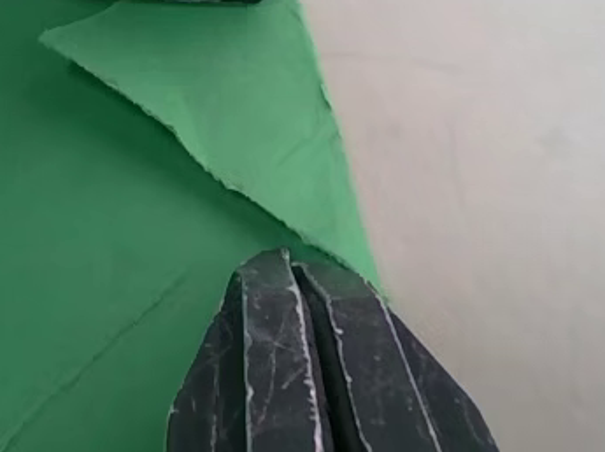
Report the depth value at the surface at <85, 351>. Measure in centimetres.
Estimated at 9.9 cm.
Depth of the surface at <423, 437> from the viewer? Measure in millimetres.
64 mm from the camera.
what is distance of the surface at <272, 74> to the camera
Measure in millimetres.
It's roughly 123 mm from the lens.
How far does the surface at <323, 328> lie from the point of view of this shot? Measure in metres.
That's 0.074 m.
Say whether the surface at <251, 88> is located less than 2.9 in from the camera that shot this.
no
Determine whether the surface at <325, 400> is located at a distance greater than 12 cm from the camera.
no
